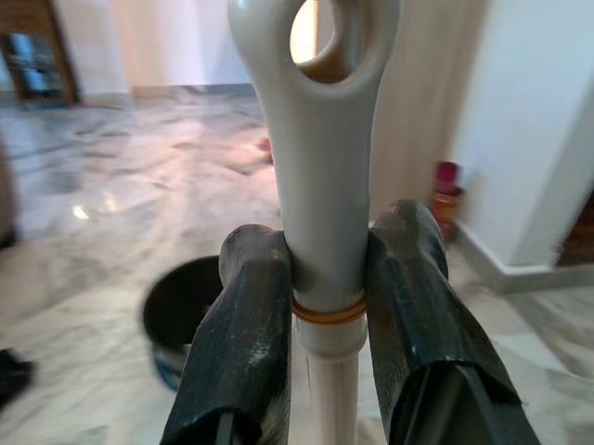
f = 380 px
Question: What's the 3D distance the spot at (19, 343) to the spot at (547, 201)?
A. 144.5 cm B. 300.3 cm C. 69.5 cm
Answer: A.

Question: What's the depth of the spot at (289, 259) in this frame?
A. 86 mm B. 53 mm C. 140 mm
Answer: A.

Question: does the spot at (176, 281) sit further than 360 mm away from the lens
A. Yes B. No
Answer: A.

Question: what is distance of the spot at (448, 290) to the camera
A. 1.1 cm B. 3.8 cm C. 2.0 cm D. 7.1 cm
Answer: D.

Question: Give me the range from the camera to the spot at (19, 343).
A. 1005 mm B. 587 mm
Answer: A.

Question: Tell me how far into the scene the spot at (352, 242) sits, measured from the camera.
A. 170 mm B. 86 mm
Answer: B.

